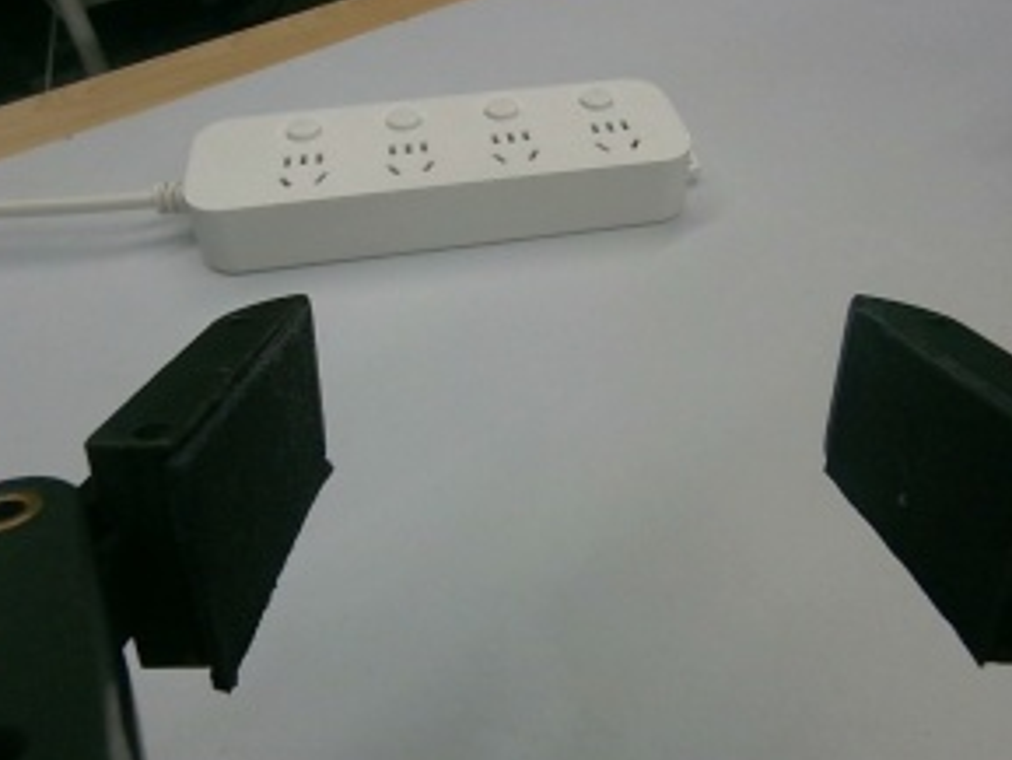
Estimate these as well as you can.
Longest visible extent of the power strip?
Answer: Best guess, 20.0 cm.
